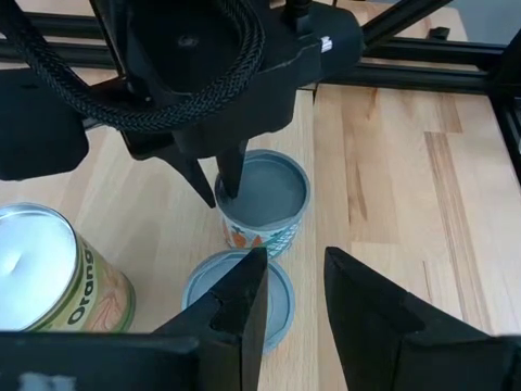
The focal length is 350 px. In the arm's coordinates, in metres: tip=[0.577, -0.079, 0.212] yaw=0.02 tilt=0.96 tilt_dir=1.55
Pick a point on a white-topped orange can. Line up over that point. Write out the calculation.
White-topped orange can: at (9, 270)
Going straight down, the gripper lands at: (260, 371)
Error right in the picture ~ -0.132 m
Error up in the picture ~ 0.023 m
Picture right, in the arm's axes = (cos(yaw), sin(yaw)) = (cos(0.02), sin(0.02)) = (1.000, 0.020)
Picture up, in the arm's axes = (-sin(yaw), cos(yaw)) = (-0.020, 1.000)
Move = error right * picture right + error up * picture up = -0.132 * (1.000, 0.020) + 0.023 * (-0.020, 1.000) = (-0.132, 0.020) m
New position = tip + move = (0.577, -0.079) + (-0.132, 0.020) = (0.445, -0.059) m
Distance to move = sqrt((-0.132)**2 + 0.020**2) = 0.134 m
Already lined up (within 0.02 m)? 0.134 >= 0.02, so no
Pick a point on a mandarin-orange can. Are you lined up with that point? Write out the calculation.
Mandarin-orange can: at (93, 285)
Going straight down, the gripper lands at: (260, 371)
Error right in the picture ~ -0.098 m
Error up in the picture ~ 0.024 m
Picture right, in the arm's axes = (cos(yaw), sin(yaw)) = (cos(0.02), sin(0.02)) = (1.000, 0.020)
Picture up, in the arm's axes = (-sin(yaw), cos(yaw)) = (-0.020, 1.000)
Move = error right * picture right + error up * picture up = -0.098 * (1.000, 0.020) + 0.024 * (-0.020, 1.000) = (-0.098, 0.022) m
New position = tip + move = (0.577, -0.079) + (-0.098, 0.022) = (0.479, -0.057) m
Distance to move = sqrt((-0.098)**2 + 0.022**2) = 0.100 m
Lined up (within 0.02 m)? 0.100 >= 0.02, so no
